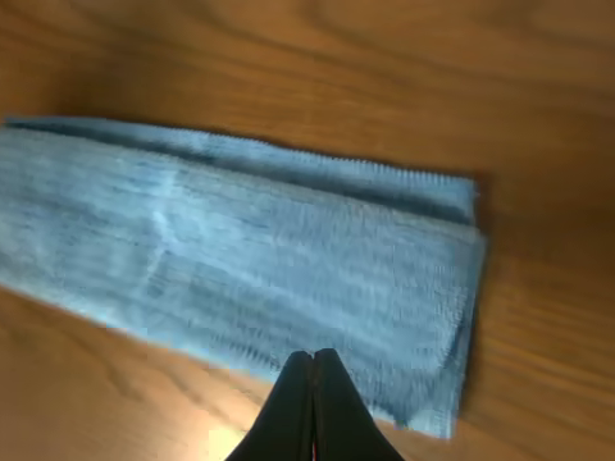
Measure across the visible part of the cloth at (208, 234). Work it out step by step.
Real size ≈ 11.8 cm
Edge pixels: (187, 352), (227, 135)
Apparent size = √((227 − 187)² + (352 − 135)²) = 221 px
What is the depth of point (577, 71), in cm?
19.0
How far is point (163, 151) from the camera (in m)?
0.244
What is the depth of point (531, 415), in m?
0.174
